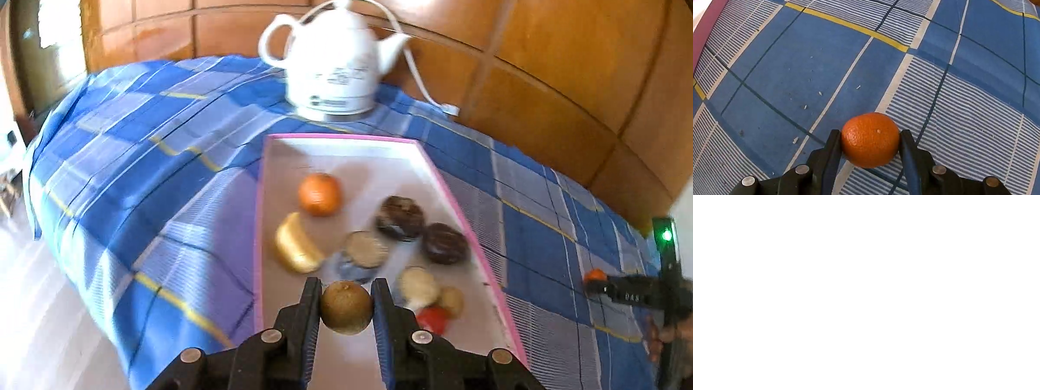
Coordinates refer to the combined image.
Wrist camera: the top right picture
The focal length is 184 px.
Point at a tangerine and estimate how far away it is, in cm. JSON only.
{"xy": [870, 140], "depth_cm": 10.3}
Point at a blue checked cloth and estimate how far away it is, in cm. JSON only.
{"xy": [904, 19], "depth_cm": 18.1}
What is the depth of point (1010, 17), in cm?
18.5
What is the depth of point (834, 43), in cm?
17.1
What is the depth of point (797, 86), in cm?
15.3
